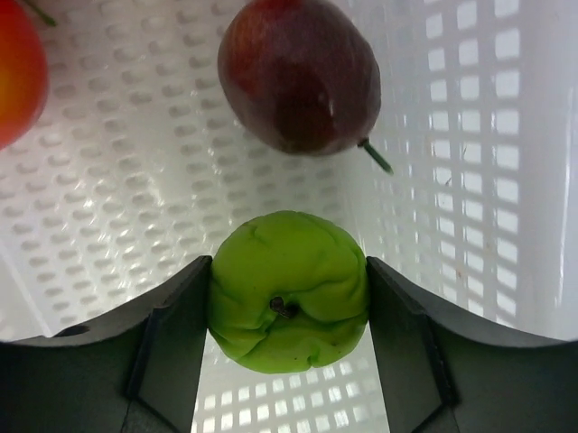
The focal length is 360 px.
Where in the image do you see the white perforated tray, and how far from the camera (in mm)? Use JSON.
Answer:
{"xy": [452, 135], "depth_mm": 125}

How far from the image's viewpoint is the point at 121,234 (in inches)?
7.28

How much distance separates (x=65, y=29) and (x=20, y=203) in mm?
86

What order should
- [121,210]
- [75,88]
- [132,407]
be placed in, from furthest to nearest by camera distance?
1. [121,210]
2. [75,88]
3. [132,407]

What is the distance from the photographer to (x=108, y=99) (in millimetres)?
163

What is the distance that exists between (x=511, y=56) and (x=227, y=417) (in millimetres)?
220

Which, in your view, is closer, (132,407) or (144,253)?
(132,407)

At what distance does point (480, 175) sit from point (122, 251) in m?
0.172

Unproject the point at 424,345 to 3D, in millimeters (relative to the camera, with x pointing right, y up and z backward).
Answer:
(31, -29, -81)

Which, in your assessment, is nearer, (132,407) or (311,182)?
(132,407)

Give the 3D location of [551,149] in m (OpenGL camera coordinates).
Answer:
(0.071, 0.020, -0.096)

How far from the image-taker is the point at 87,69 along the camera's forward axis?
158 mm

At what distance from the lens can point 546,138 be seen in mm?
96

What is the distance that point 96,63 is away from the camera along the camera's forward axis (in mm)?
157

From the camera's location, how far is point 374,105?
13.1 centimetres

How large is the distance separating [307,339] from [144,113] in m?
0.127

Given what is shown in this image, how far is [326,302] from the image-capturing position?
0.385ft

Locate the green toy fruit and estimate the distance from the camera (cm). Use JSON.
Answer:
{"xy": [287, 289], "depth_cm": 11.6}

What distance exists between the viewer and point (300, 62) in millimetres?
114
